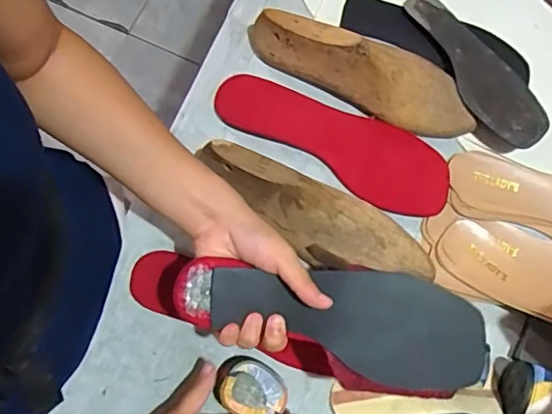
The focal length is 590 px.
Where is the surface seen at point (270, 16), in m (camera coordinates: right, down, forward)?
(-0.005, -0.183, 0.561)

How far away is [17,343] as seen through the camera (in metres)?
0.416

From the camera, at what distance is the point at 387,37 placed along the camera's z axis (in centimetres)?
62.5

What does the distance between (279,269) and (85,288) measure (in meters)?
0.170

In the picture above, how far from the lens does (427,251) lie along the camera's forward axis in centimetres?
57.0

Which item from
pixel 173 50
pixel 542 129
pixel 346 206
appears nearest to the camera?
pixel 346 206

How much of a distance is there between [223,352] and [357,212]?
7.12 inches

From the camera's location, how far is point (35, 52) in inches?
15.19

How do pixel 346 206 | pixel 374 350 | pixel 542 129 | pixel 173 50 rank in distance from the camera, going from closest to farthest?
pixel 374 350, pixel 346 206, pixel 542 129, pixel 173 50

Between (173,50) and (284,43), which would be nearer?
(284,43)

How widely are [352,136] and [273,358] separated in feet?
0.752

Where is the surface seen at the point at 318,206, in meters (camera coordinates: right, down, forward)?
(0.037, -0.001, 0.512)

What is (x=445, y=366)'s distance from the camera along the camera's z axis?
1.419 feet

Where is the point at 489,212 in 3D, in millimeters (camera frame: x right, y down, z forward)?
(212, 6, 585)

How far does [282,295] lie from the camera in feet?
1.470

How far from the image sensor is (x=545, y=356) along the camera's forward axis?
54.3cm

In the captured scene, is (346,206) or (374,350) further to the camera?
(346,206)

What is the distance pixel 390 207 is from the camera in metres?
0.576

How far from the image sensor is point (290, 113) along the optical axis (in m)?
0.590

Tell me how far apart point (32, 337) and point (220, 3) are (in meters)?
1.217

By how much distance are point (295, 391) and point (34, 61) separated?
355 millimetres

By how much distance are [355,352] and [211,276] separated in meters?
0.122

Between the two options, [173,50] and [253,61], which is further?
[173,50]
